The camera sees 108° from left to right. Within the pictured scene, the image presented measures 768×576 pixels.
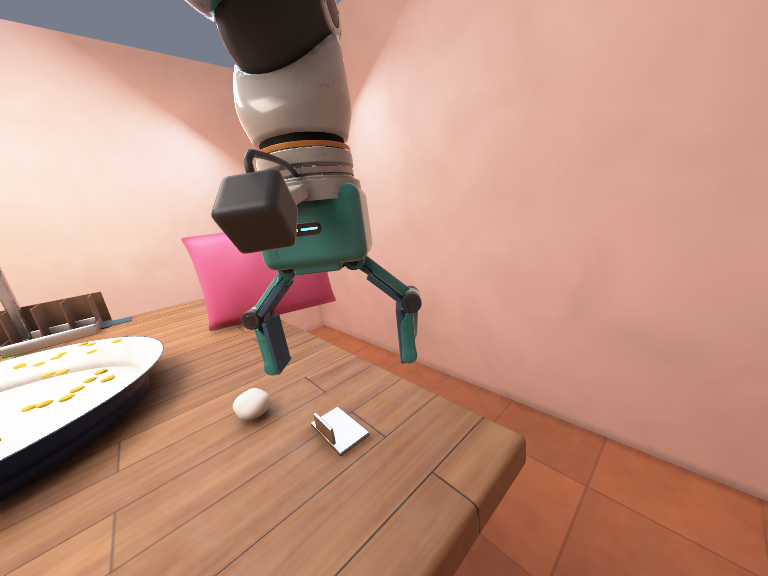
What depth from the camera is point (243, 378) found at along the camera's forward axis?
2.154 feet

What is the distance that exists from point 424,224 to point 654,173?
0.972m

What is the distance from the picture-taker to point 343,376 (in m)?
0.609

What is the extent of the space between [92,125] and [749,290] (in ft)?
10.441

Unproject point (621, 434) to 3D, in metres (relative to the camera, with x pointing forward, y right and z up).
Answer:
(1.162, 0.989, -0.610)

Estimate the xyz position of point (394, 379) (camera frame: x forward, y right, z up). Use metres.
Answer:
(0.573, 0.022, -0.188)

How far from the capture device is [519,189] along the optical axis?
120.4cm

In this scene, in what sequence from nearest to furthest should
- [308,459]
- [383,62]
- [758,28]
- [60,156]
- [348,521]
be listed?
[348,521] → [308,459] → [758,28] → [383,62] → [60,156]

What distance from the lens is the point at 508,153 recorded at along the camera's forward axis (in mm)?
1199

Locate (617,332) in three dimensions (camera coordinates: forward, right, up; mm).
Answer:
(1080, 903, -172)

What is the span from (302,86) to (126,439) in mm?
663

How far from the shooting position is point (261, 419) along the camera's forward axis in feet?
1.657

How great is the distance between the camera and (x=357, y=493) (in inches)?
13.60

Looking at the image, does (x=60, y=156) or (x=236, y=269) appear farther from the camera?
(x=60, y=156)

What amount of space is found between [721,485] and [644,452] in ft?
0.650

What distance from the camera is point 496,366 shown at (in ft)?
5.007

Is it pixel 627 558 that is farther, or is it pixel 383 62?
pixel 383 62

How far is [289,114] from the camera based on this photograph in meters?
0.155

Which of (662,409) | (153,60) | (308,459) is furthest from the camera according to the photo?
(153,60)

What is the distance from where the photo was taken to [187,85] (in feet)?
6.609

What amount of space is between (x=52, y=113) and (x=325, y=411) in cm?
246.8

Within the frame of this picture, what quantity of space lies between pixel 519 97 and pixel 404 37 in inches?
28.97

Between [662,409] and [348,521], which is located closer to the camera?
[348,521]
